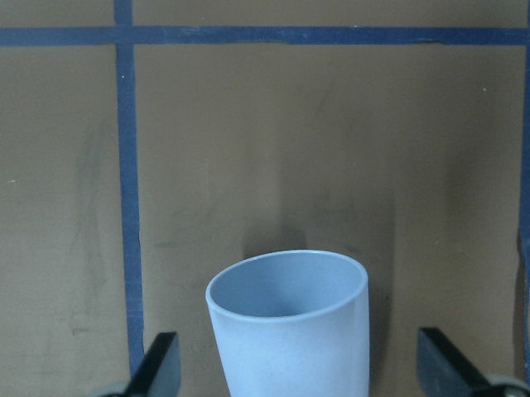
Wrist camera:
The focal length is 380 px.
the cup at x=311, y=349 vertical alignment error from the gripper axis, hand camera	Down: 0.3 cm
